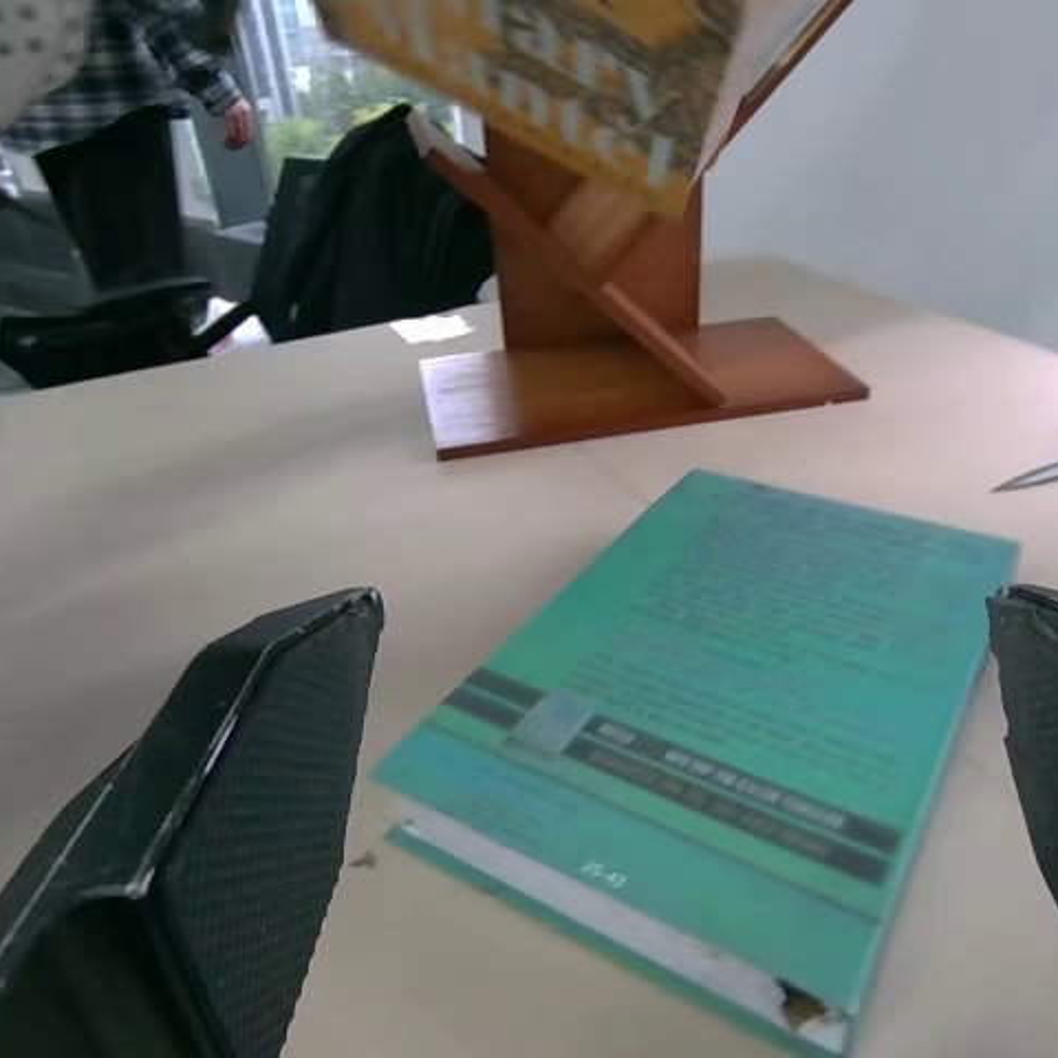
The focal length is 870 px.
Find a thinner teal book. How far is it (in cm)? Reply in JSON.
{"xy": [693, 761], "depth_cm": 26.0}
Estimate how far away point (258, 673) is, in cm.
7.2
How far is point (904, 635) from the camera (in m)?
0.304
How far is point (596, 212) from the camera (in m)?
0.529
